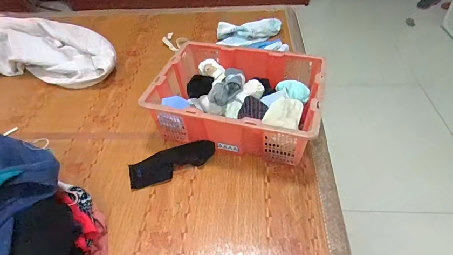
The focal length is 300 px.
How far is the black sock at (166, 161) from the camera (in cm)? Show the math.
Opposite edges: (129, 177), (215, 148)
Physical size ~ 25.0 cm
Apparent size = sqrt((215 - 129)**2 + (177 - 148)**2) = 91 px
Distance from the camera = focal length * physical size / apparent size = 300 * 25.0 / 91 = 82.4 cm
